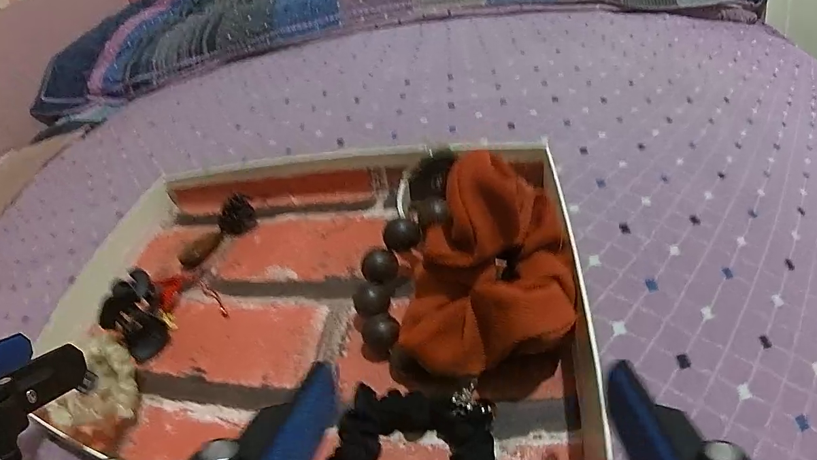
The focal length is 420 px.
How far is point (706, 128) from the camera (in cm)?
35.5
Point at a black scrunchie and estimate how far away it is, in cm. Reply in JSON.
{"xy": [464, 429], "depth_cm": 15.8}
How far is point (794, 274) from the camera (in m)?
0.21
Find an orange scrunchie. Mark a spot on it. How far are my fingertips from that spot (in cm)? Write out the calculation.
Where the fingertips would meet: pixel (468, 375), depth ≈ 12.9 cm
Orange scrunchie: pixel (468, 318), depth ≈ 16.5 cm
Ahead = object depth - fingertip depth = 16.5 - 12.9 = 3.6 cm
Right of the fingertips ≈ 0.0 cm
Down from the fingertips ≈ -1.3 cm
Total distance = √(ahead² + right² + down²) = √(3.6² + 0.0² + (-1.3)²) = 3.8 cm
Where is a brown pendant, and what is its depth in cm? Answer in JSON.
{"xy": [200, 248], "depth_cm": 26.5}
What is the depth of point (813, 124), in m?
0.36
